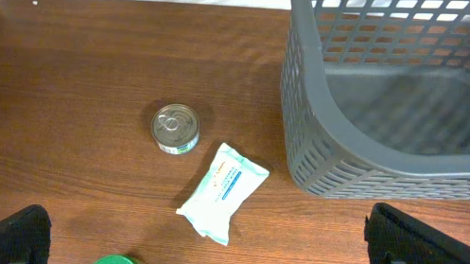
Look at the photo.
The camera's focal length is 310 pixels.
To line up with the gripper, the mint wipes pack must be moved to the left in this image.
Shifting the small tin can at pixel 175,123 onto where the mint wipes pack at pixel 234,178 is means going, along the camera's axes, 91mm to the right, 79mm down and 36mm back.
